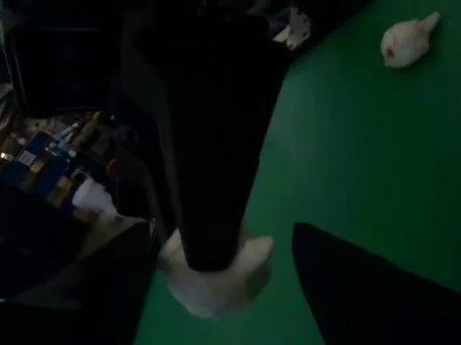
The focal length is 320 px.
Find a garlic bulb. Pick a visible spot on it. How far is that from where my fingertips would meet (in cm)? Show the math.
Where the fingertips would meet: pixel (229, 238), depth ≈ 11.0 cm
Garlic bulb: pixel (406, 38), depth ≈ 32.0 cm
Ahead = object depth - fingertip depth = 32.0 - 11.0 = 21.0 cm
Right of the fingertips ≈ 19.8 cm
Down from the fingertips ≈ -16.3 cm
Straight-line distance = √(ahead² + right² + down²) = √(21.0² + 19.8² + (-16.3)²) = 33.1 cm
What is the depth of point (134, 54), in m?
0.112
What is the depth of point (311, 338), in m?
0.260
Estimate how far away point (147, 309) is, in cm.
50.5
